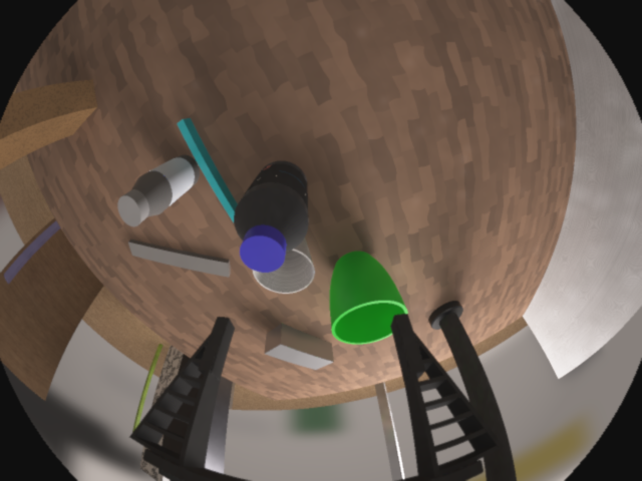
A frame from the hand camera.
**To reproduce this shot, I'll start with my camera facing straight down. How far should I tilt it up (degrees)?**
34

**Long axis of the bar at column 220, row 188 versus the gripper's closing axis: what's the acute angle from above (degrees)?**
72

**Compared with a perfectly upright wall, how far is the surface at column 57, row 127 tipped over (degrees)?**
0

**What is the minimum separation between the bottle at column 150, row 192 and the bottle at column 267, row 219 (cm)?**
7.5

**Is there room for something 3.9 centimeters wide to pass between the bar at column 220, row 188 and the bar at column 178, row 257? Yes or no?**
yes

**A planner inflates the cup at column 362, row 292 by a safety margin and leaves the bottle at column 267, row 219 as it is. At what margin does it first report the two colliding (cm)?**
8.8

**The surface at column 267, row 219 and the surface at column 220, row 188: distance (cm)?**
12.1

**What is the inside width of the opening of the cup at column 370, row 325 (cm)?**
8.7

